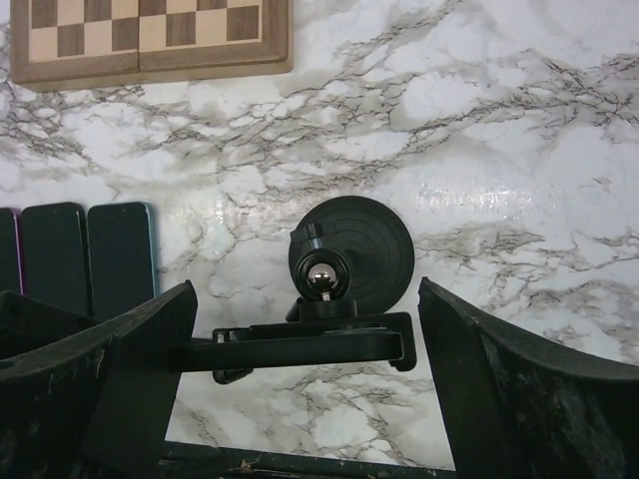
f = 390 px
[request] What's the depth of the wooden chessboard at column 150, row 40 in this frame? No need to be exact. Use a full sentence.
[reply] The range from the camera to the wooden chessboard at column 150, row 40 is 14 in.
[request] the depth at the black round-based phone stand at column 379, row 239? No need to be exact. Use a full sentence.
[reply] The picture puts the black round-based phone stand at column 379, row 239 at a depth of 13 in.
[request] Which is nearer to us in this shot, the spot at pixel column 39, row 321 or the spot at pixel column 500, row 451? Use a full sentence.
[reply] The nearer to the camera, of the spot at pixel column 39, row 321 and the spot at pixel column 500, row 451, is the spot at pixel column 500, row 451.
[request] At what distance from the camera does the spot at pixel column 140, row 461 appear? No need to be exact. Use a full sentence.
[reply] Seen from the camera, the spot at pixel column 140, row 461 lies at a depth of 4 in.
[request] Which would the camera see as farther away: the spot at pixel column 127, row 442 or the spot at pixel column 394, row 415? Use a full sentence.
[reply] Comparing how far the spot at pixel column 127, row 442 and the spot at pixel column 394, row 415 are from the camera, the farther is the spot at pixel column 394, row 415.
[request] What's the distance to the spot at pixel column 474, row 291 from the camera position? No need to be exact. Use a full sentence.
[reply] The estimated depth of the spot at pixel column 474, row 291 from the camera is 13 in.
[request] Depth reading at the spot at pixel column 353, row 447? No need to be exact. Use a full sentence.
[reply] Seen from the camera, the spot at pixel column 353, row 447 lies at a depth of 14 in.
